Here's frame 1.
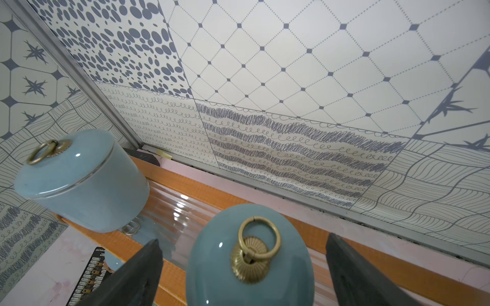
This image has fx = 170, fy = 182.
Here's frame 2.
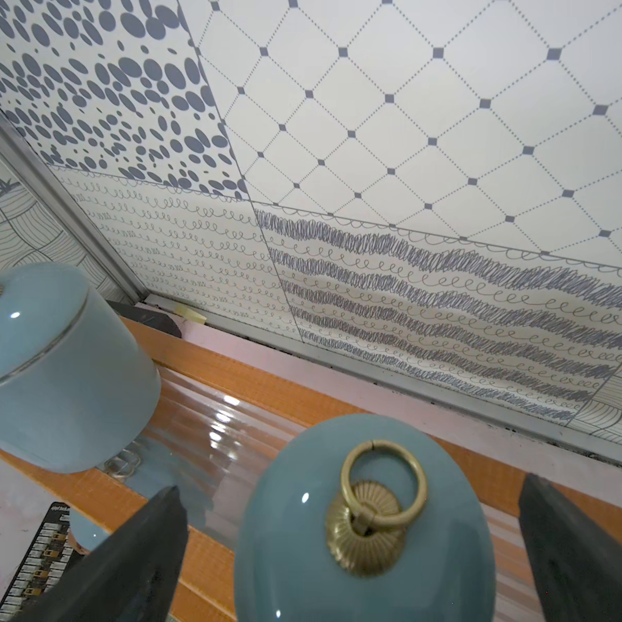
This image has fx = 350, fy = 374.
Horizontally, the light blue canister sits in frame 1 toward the left.
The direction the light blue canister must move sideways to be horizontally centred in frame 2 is right.
